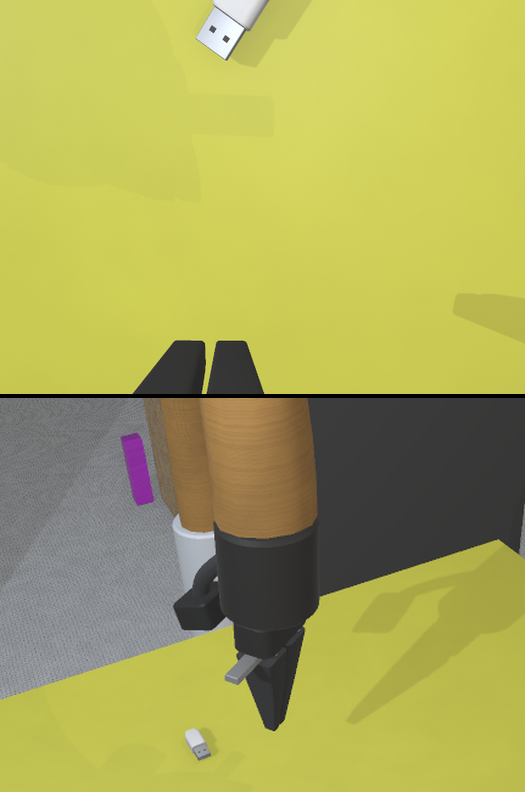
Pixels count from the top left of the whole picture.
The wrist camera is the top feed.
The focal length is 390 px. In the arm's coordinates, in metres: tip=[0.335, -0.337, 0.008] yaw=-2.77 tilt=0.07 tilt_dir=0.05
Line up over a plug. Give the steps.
Plug: pixel (229, 24)
Where the gripper would land: (241, 244)
Offset right in the picture ≈ -0.003 m
Offset up in the picture ≈ 0.080 m
Picture right, in the arm's axes = (cos(yaw), sin(yaw)) = (cos(-2.77), sin(-2.77)) = (-0.932, -0.363)
Picture up, in the arm's axes = (-sin(yaw), cos(yaw)) = (0.363, -0.932)
Move = offset right · picture right + offset up · picture up = -0.003 · (-0.932, -0.363) + 0.080 · (0.363, -0.932) = (0.032, -0.073) m
Goal = tip + move = (0.335, -0.337) + (0.032, -0.073) = (0.367, -0.410) m
Distance to move = √(0.032² + (-0.073)²) = 0.080 m
Lined up to begin with (within 0.02 m)? 0.080 ≥ 0.02, so no
